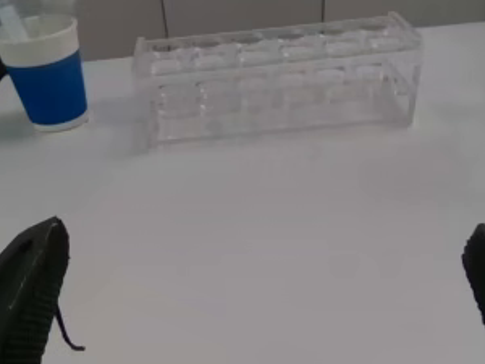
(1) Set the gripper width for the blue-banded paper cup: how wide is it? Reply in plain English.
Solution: Roughly 6.2 cm.
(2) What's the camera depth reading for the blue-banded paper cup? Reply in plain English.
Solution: Approximately 45.9 cm.
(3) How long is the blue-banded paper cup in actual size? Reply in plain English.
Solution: I'd put the blue-banded paper cup at 10.0 cm.
